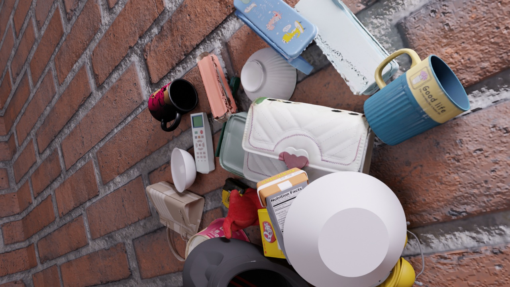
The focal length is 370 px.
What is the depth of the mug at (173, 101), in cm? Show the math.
Edges: (153, 117), (194, 87)
Actual size parallel to the image plane: about 12.3 cm
Size in the image = sqrt((194 - 153)^2 + (117 - 87)^2) = 51 px
Distance from the camera = focal length * actual size / size in the image = 370 * 12.3 / 51 = 89.2 cm
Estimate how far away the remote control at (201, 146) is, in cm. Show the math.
Edges: (199, 112), (206, 173)
Actual size parallel to the image plane: about 14.5 cm
Size in the image = sqrt((206 - 199)^2 + (173 - 112)^2) = 61 px
Distance from the camera = focal length * actual size / size in the image = 370 * 14.5 / 61 = 88.0 cm
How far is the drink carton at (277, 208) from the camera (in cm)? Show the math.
Edges: (303, 170), (284, 257)
Actual size parallel to the image plane: about 13.1 cm
Size in the image = sqrt((303 - 284)^2 + (257 - 170)^2) = 89 px
Distance from the camera = focal length * actual size / size in the image = 370 * 13.1 / 89 = 54.5 cm
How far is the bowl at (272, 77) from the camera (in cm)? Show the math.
Edges: (240, 74), (296, 74)
Actual size parallel to the image plane: about 10.7 cm
Size in the image = 296 - 240 = 56 px
Distance from the camera = focal length * actual size / size in the image = 370 * 10.7 / 56 = 70.7 cm
